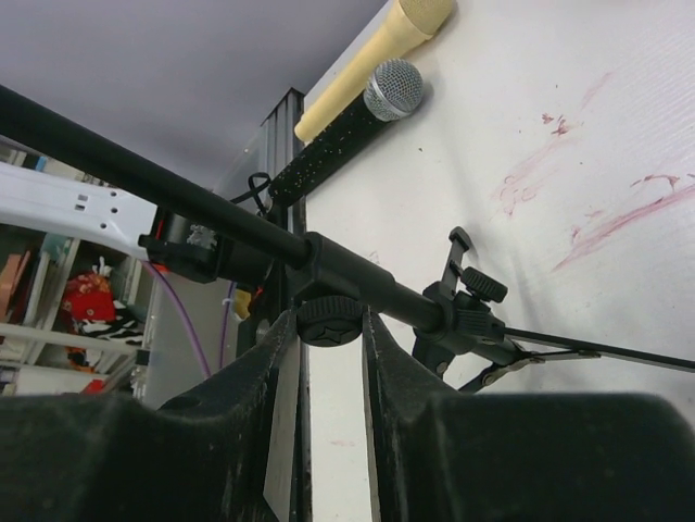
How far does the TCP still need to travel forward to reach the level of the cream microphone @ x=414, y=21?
approx. 33.2 cm

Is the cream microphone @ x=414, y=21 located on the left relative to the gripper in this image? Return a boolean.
false

